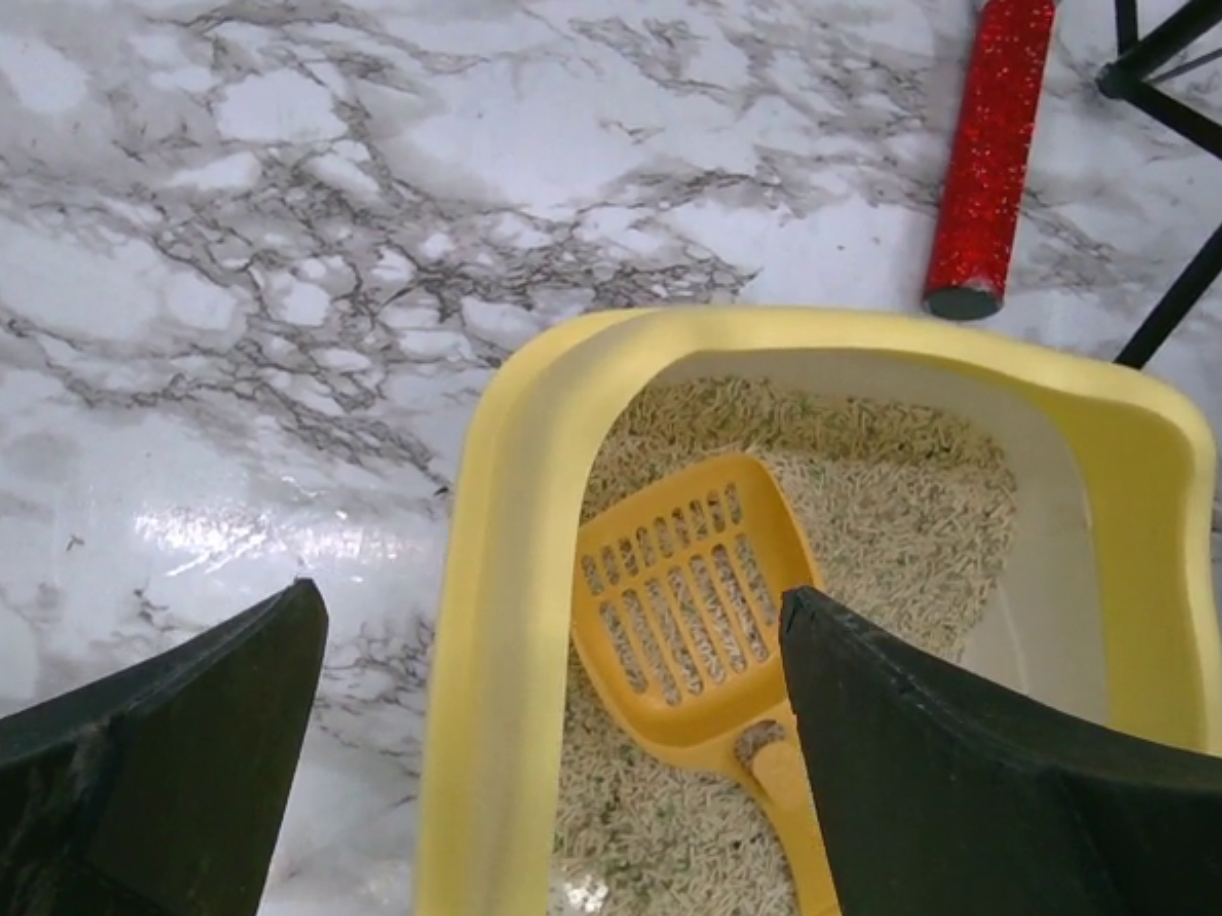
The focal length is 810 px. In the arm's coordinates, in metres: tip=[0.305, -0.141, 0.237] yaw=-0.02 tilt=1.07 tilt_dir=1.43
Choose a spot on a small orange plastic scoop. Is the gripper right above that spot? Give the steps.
Small orange plastic scoop: at (686, 565)
Going straight down, the gripper lands at: (482, 625)
Error right in the image ≈ 0.095 m
Error up in the image ≈ 0.029 m
Image right, in the arm's axes = (cos(yaw), sin(yaw)) = (cos(-0.02), sin(-0.02)) = (1.000, -0.020)
Image up, in the arm's axes = (-sin(yaw), cos(yaw)) = (0.020, 1.000)
Move = error right * image right + error up * image up = 0.095 * (1.000, -0.020) + 0.029 * (0.020, 1.000) = (0.096, 0.027) m
Target = tip + move = (0.305, -0.141) + (0.096, 0.027) = (0.401, -0.114) m
Length of the move = sqrt(0.096^2 + 0.027^2) = 0.100 m
Lined up (within 0.02 m)? 0.100 >= 0.02, so no
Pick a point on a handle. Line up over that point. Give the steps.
Handle: at (777, 769)
Going straight down, the gripper lands at: (482, 625)
Error right in the image ≈ 0.129 m
Error up in the image ≈ -0.056 m
Image right, in the arm's axes = (cos(yaw), sin(yaw)) = (cos(-0.02), sin(-0.02)) = (1.000, -0.020)
Image up, in the arm's axes = (-sin(yaw), cos(yaw)) = (0.020, 1.000)
Move = error right * image right + error up * image up = 0.129 * (1.000, -0.020) + (-0.056) * (0.020, 1.000) = (0.128, -0.059) m
Target = tip + move = (0.305, -0.141) + (0.128, -0.059) = (0.433, -0.200) m
Length of the move = sqrt(0.128^2 + (-0.059)^2) = 0.141 m
Lined up already (within 0.02 m)? 0.141 >= 0.02, so no
